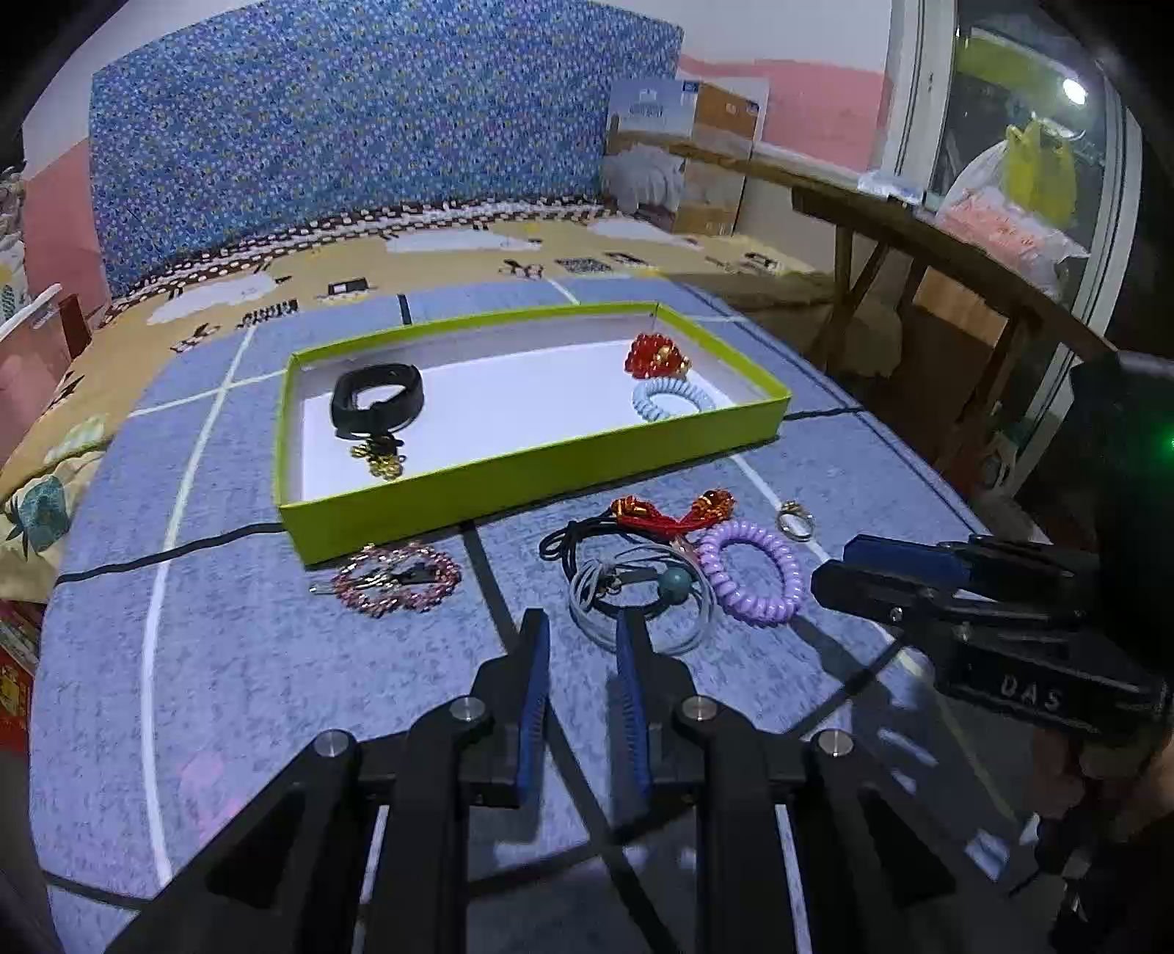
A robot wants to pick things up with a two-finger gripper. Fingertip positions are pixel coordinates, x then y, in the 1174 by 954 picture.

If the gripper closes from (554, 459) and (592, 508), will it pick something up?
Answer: Yes

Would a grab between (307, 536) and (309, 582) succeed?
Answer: No

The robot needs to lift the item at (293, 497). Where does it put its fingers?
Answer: [[260, 489], [328, 457]]

